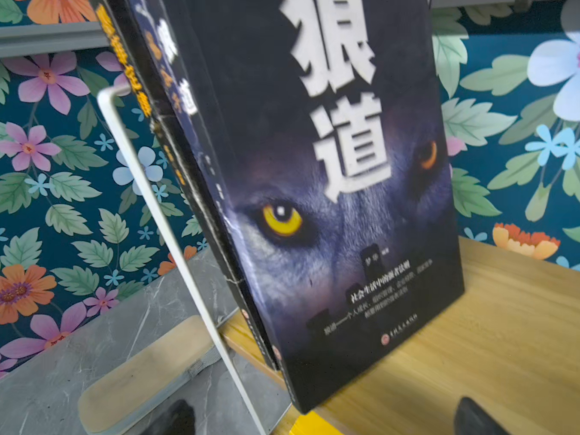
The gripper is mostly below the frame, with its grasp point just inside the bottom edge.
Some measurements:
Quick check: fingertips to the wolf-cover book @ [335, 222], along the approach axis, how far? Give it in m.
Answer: 0.086m
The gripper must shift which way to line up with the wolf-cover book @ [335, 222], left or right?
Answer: right
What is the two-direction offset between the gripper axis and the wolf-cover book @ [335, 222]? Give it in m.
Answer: right 0.010m / up 0.028m
